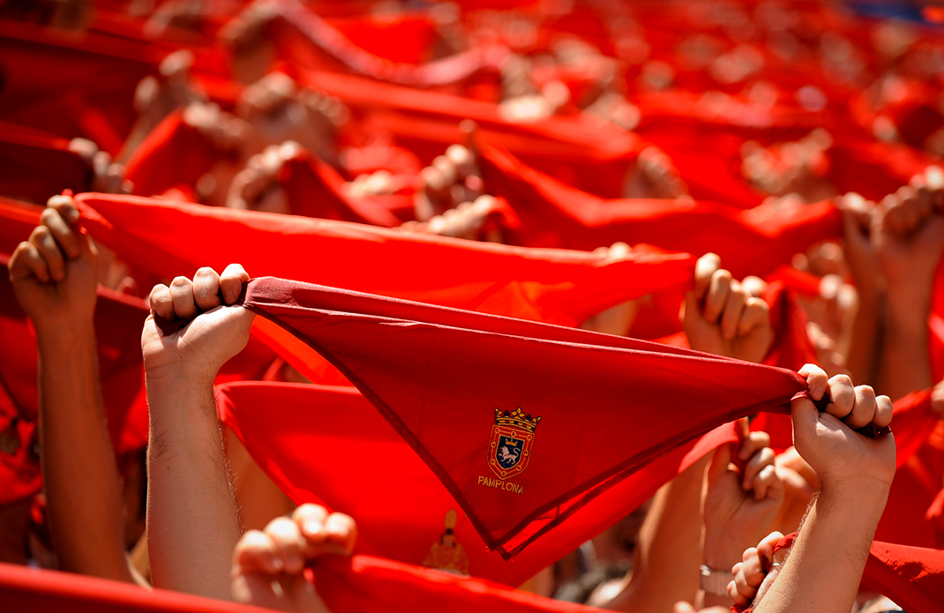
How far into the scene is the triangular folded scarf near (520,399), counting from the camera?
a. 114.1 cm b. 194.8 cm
a

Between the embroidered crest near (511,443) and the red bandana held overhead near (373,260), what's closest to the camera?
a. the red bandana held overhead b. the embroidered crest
b

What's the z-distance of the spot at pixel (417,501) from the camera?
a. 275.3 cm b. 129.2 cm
b

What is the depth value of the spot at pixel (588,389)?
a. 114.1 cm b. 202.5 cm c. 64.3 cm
a

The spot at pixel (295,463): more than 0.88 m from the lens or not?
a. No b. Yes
b

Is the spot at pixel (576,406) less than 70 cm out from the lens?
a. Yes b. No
b

